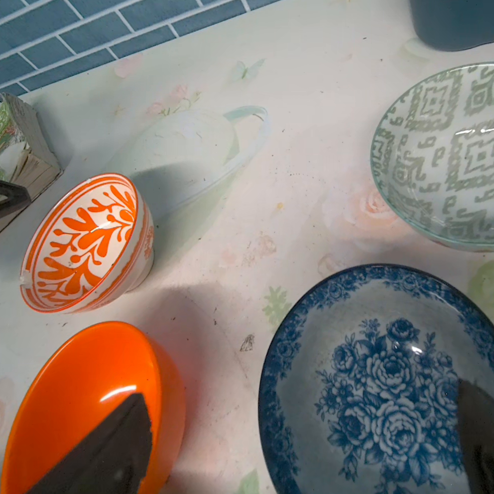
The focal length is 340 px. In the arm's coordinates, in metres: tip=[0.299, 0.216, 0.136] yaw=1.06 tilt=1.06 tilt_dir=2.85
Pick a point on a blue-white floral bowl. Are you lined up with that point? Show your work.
Blue-white floral bowl: pixel (377, 368)
Going straight down, the gripper lands at: (373, 419)
Offset right in the image ≈ 0.006 m
Offset up in the image ≈ 0.025 m
Image right, in the arm's axes = (cos(yaw), sin(yaw)) = (cos(1.06), sin(1.06)) = (0.489, 0.872)
Image up, in the arm's axes = (-sin(yaw), cos(yaw)) = (-0.872, 0.489)
Move = offset right × image right + offset up × image up = 0.006 × (0.489, 0.872) + 0.025 × (-0.872, 0.489) = (-0.019, 0.017) m
New position = tip + move = (0.299, 0.216) + (-0.019, 0.017) = (0.280, 0.233) m
Length of the move = √((-0.019)² + 0.017²) = 0.025 m
Lined up (within 0.02 m)? 0.025 ≥ 0.02, so no
